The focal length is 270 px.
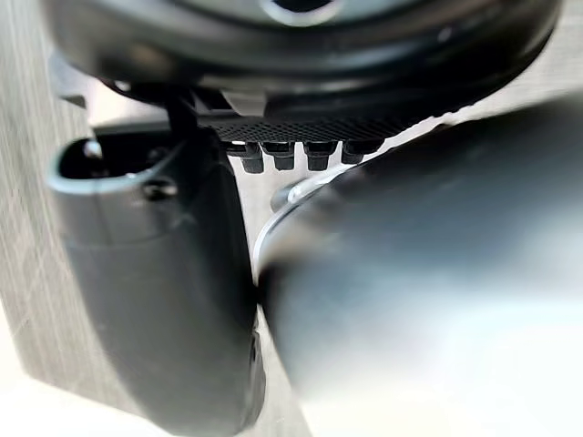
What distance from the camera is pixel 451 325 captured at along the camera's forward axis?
0.136 ft

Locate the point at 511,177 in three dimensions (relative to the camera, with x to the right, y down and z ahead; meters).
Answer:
(0.052, -0.011, 0.067)

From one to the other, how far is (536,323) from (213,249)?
0.204ft

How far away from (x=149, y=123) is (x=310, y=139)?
51 millimetres

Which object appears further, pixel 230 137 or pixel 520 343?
pixel 230 137

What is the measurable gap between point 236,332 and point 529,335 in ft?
0.190

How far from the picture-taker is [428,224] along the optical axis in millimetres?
51

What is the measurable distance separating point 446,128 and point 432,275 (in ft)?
0.124

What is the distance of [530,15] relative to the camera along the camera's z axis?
0.131ft

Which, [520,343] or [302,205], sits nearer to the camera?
[520,343]

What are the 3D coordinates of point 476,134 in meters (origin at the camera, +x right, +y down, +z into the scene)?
(0.037, -0.018, 0.058)

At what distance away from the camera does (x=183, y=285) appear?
0.046 meters

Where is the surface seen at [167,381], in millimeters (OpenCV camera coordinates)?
(-26, 32, 55)

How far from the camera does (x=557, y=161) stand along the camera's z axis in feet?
0.218

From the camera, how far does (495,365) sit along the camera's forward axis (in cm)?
5.2

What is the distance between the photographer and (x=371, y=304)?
50mm

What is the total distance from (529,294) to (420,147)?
0.122ft

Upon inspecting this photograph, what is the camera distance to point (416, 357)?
4.5 centimetres

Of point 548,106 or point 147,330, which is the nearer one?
point 147,330

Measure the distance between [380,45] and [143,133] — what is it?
0.039 metres

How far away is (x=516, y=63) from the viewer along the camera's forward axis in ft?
0.175
